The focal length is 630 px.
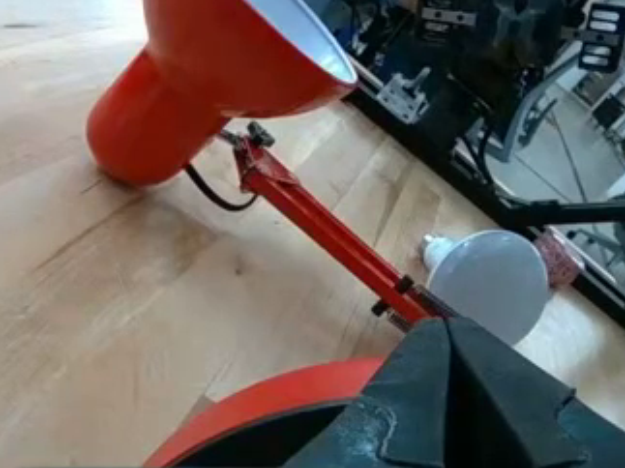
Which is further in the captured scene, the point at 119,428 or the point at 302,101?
the point at 302,101

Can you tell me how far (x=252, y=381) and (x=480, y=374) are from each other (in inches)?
9.47

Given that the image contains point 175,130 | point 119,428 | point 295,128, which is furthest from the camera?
point 295,128

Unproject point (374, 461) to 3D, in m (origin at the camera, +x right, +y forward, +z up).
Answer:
(0.006, 0.060, -0.022)

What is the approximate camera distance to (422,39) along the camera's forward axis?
22.58 inches

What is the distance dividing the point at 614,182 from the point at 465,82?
4009 mm

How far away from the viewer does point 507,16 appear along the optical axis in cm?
49.6

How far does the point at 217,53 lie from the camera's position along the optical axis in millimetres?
273

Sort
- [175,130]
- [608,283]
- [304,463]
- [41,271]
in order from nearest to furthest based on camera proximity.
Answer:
[304,463]
[41,271]
[175,130]
[608,283]

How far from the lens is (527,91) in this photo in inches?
26.25

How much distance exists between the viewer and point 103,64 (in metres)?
0.45

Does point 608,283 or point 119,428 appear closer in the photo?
point 119,428

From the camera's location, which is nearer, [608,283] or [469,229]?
[469,229]

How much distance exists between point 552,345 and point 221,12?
445 mm

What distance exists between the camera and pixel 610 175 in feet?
13.79

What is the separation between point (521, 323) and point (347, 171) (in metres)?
0.23

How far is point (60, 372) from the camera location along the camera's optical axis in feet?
0.83

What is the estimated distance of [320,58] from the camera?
33.8cm

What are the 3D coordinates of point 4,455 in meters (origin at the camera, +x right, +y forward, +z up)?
(-0.100, 0.219, -0.073)

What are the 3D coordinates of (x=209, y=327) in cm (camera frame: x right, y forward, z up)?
(-5.0, 31.9, -4.6)

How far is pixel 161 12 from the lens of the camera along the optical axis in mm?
279

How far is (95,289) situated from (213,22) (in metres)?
0.13

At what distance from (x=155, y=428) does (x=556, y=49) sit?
438 millimetres
